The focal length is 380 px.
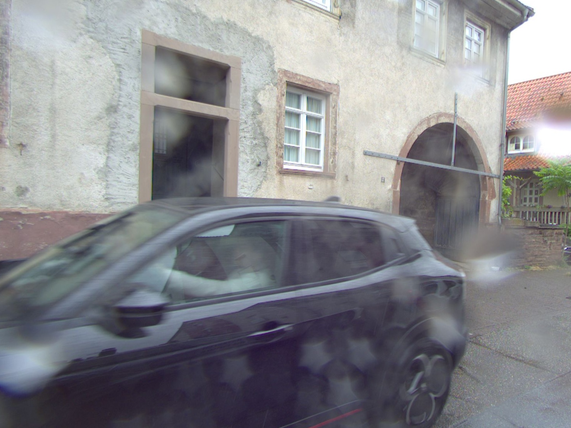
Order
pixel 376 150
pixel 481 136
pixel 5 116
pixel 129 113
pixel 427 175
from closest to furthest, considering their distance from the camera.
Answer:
1. pixel 5 116
2. pixel 129 113
3. pixel 376 150
4. pixel 481 136
5. pixel 427 175

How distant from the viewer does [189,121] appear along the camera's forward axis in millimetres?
7732

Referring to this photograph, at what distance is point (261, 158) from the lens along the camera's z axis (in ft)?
21.4

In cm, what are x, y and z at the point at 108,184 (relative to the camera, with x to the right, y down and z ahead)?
(-235, -37, 534)

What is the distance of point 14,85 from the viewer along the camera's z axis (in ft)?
15.8

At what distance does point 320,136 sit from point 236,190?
2140 millimetres

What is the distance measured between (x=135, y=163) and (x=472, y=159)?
9.22 m

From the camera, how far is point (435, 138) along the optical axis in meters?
11.9

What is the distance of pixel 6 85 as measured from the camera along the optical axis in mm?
4794

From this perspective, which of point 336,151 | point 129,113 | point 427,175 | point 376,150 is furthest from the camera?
point 427,175

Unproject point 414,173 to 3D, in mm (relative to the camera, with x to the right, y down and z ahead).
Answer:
(4402, -1335, 12612)

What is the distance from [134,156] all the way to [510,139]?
70.6 feet

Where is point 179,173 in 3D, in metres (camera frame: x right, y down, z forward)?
(-2.05, -0.76, 7.71)

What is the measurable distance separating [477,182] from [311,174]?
6085 millimetres

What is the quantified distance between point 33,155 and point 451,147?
8546 mm

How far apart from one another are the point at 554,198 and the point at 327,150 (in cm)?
1642

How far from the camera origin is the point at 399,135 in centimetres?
835

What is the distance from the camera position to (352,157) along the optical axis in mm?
7562

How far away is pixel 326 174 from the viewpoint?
7290 mm

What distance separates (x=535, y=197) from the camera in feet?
61.3

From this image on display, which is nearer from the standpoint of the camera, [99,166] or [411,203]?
[99,166]

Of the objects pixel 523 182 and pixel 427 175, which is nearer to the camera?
pixel 427 175

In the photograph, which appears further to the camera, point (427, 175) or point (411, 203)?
point (411, 203)
